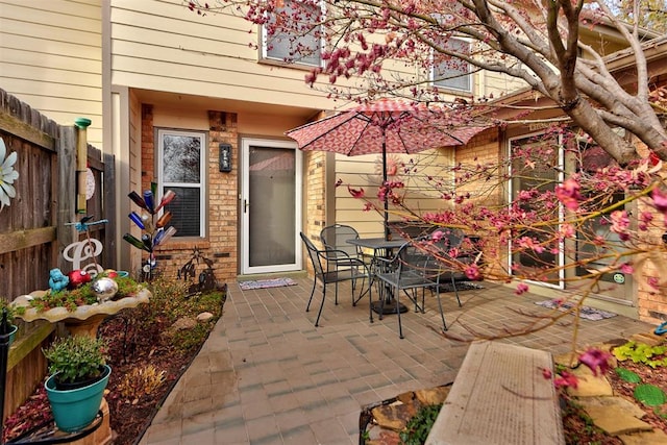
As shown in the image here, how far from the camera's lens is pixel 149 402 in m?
2.04

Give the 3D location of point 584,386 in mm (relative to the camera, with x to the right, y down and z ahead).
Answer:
(1655, 1080, 2141)

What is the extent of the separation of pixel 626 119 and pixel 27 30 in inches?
242

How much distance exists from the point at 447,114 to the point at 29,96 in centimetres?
495

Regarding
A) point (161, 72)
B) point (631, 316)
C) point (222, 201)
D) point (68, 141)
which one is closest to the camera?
point (68, 141)

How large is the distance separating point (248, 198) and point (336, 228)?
4.97 feet

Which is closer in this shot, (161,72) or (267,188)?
(161,72)

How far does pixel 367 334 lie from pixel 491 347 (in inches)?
49.0

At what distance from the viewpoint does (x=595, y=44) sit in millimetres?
6004

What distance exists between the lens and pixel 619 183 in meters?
1.28

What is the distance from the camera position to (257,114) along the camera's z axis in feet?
17.0

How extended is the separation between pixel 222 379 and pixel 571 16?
280 centimetres

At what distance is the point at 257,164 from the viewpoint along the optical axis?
529cm

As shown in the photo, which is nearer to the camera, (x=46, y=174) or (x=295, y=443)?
(x=295, y=443)

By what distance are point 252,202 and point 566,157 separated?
14.5 feet

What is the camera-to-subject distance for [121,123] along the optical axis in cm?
402

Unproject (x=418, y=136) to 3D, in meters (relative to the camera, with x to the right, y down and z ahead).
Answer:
(1.00, -1.02, 3.83)

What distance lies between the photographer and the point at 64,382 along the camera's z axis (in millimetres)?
1569

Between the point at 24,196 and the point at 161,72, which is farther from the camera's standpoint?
the point at 161,72

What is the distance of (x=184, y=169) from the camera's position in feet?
16.1

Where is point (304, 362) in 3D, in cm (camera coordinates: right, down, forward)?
(-22, 109, 254)

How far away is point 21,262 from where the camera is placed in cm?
208

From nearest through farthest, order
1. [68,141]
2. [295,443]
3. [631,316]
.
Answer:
[295,443] < [68,141] < [631,316]
